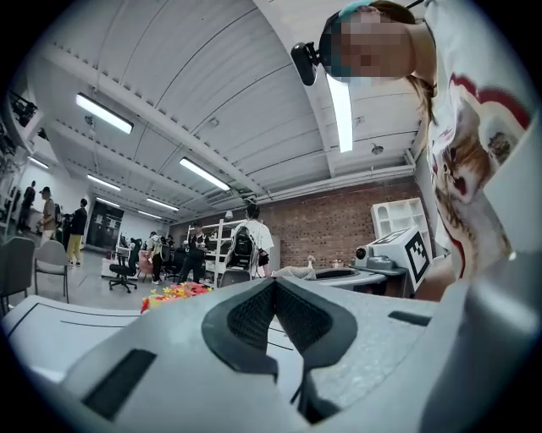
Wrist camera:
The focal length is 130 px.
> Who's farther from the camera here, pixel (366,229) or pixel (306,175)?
pixel (306,175)
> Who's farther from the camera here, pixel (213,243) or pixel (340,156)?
pixel (213,243)
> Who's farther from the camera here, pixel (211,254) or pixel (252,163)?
pixel (211,254)
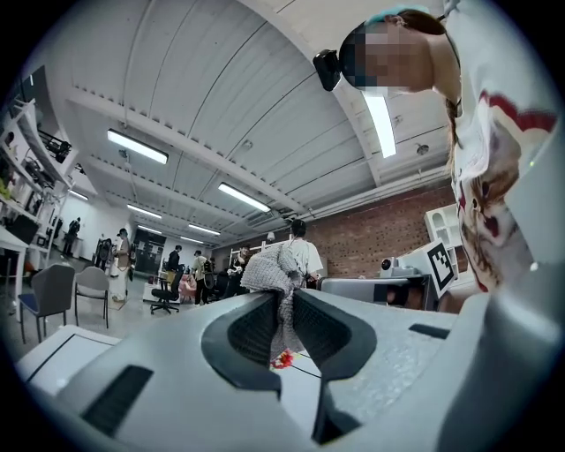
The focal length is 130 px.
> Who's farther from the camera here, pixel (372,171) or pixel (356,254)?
pixel (356,254)
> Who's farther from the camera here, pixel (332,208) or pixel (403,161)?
pixel (332,208)
